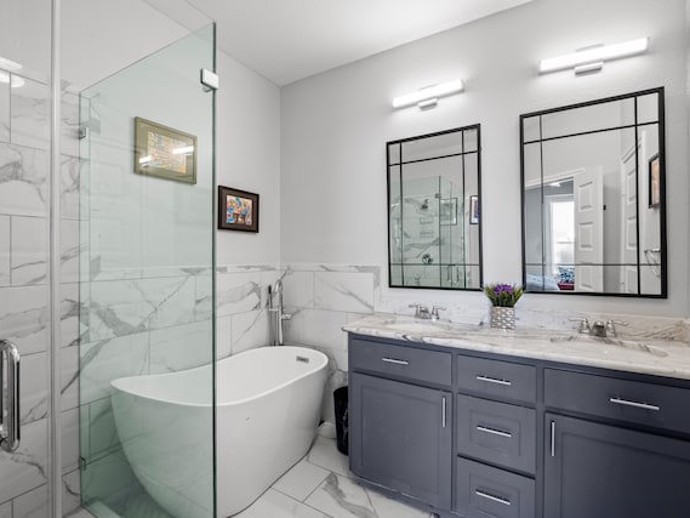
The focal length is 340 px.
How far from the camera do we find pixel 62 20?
1203 mm

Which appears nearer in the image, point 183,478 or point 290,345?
point 183,478

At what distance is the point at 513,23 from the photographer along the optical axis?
2018mm

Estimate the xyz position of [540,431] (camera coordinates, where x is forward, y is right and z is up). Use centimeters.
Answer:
(145, 83, -73)

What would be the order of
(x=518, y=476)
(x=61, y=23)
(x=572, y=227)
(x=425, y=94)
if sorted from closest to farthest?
(x=61, y=23)
(x=518, y=476)
(x=572, y=227)
(x=425, y=94)

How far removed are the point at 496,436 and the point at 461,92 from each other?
6.46 feet

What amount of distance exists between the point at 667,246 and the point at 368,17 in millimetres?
2065

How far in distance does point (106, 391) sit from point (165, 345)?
329mm

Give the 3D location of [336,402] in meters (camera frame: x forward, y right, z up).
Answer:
(2.36, -0.06, -0.99)

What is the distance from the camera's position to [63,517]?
1221 mm

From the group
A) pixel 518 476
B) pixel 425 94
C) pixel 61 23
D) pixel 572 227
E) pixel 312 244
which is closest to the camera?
pixel 61 23

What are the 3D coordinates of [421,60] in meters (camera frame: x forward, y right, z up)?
(2.32, 0.52, 1.35)

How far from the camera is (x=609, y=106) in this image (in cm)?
178

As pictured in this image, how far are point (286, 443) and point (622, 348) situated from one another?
5.92 feet

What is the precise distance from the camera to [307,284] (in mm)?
2787

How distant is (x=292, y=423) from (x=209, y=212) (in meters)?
1.38

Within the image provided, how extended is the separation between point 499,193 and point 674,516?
5.19ft

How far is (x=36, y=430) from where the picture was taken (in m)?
1.06

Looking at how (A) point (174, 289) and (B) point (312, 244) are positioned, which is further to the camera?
(B) point (312, 244)

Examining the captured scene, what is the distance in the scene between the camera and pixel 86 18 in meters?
1.53

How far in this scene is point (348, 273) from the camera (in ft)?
8.52

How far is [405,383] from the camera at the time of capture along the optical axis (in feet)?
5.83
